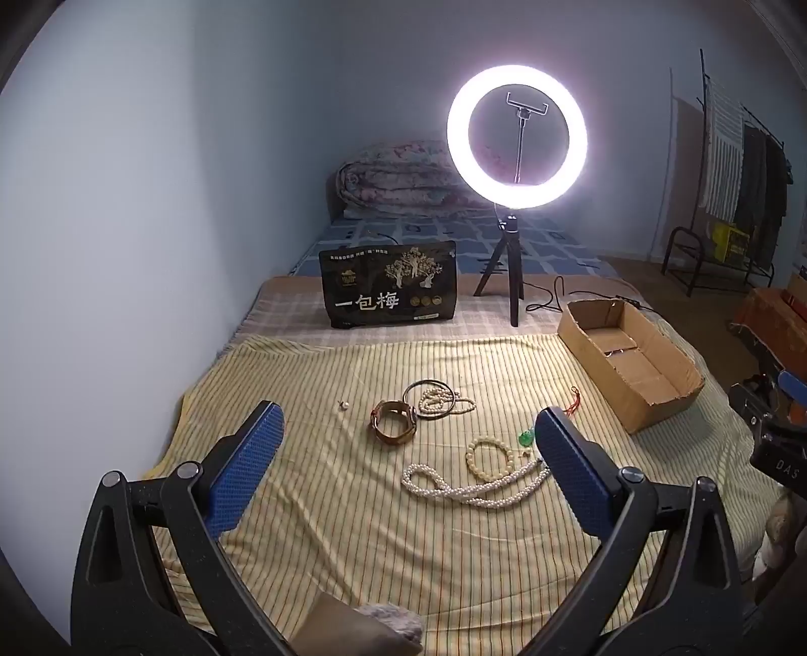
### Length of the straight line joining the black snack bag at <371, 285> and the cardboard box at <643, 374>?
51.0 cm

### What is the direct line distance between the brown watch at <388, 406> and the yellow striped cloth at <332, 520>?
16.7 cm

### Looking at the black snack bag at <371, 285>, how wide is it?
13.9 cm

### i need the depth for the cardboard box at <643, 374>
41.5 cm

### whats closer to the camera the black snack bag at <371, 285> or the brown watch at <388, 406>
The brown watch

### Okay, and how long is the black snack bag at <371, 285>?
23.6 cm

